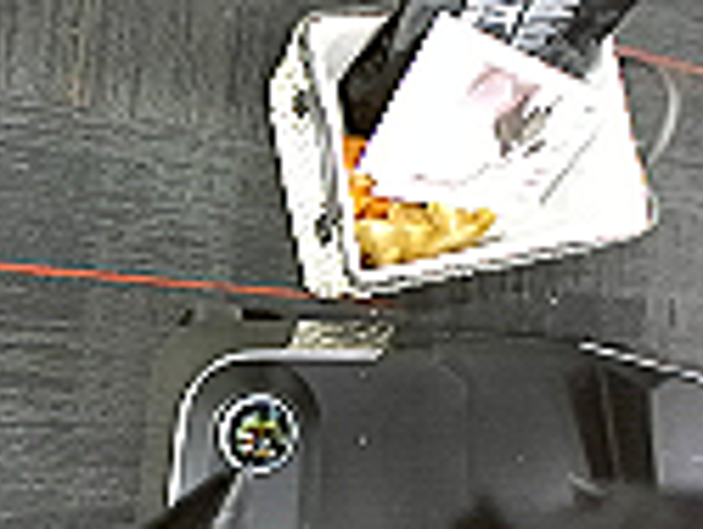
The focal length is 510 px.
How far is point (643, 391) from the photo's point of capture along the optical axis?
0.492 m

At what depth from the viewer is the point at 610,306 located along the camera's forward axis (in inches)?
32.62

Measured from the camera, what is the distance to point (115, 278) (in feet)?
1.877

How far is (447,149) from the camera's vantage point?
0.538 meters

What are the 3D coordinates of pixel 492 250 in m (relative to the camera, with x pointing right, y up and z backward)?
(0.150, 0.015, -0.556)

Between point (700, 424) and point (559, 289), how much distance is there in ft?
1.039

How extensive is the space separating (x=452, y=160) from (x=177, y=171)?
1.067 ft

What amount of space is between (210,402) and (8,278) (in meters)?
0.350

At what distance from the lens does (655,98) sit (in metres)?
0.892

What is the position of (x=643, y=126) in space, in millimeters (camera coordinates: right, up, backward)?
(485, 229, -881)

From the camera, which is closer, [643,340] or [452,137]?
[452,137]

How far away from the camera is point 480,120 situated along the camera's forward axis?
53.5 cm

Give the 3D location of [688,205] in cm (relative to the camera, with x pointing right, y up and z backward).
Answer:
(57.1, 10.0, -89.9)

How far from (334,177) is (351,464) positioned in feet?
0.850

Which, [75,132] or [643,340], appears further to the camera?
[643,340]

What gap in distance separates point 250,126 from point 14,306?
0.350 meters

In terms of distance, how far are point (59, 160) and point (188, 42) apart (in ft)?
0.705

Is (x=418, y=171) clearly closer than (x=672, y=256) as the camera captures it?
Yes

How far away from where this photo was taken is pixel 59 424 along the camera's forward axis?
540mm

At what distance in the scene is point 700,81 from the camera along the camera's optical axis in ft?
3.034

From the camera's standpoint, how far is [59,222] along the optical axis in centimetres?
55.4
